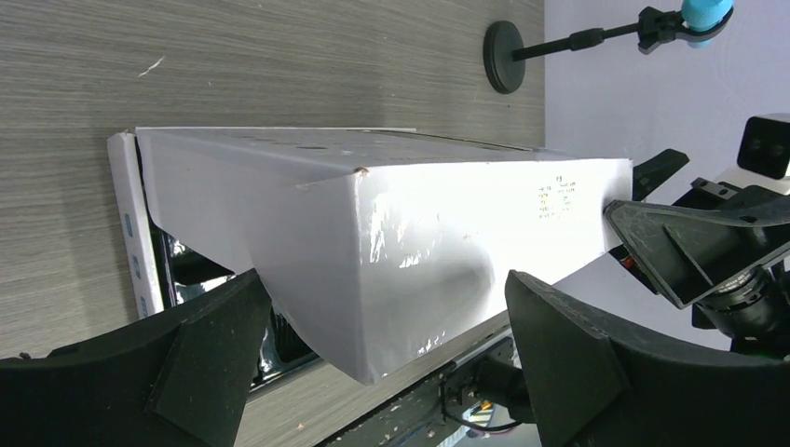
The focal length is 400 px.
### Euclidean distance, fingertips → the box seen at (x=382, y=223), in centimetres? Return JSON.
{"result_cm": 4.1}

